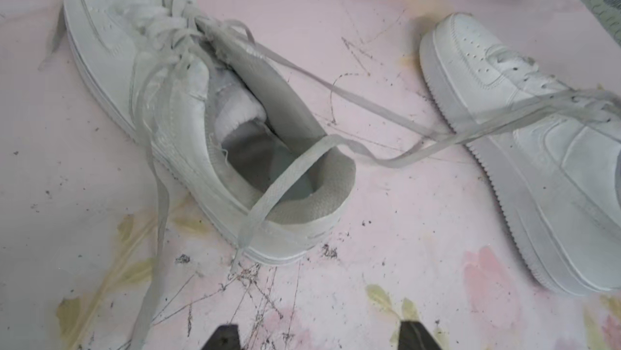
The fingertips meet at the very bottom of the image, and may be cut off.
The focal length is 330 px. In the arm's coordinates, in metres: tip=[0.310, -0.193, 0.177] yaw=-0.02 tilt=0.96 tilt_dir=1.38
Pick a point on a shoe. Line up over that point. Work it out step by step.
Shoe: at (598, 235)
Where the gripper would land: (265, 338)
Error right in the picture ≈ 0.239 m
Error up in the picture ≈ 0.064 m
Picture right, in the arm's axes = (cos(yaw), sin(yaw)) = (cos(-0.02), sin(-0.02)) = (1.000, -0.020)
Picture up, in the arm's axes = (-sin(yaw), cos(yaw)) = (0.020, 1.000)
Move = error right × picture right + error up × picture up = 0.239 × (1.000, -0.020) + 0.064 × (0.020, 1.000) = (0.240, 0.059) m
New position = tip + move = (0.310, -0.193) + (0.240, 0.059) = (0.550, -0.134) m
Distance to move = √(0.240² + 0.059²) = 0.247 m
Lined up before moving (within 0.02 m)? 0.247 ≥ 0.02, so no
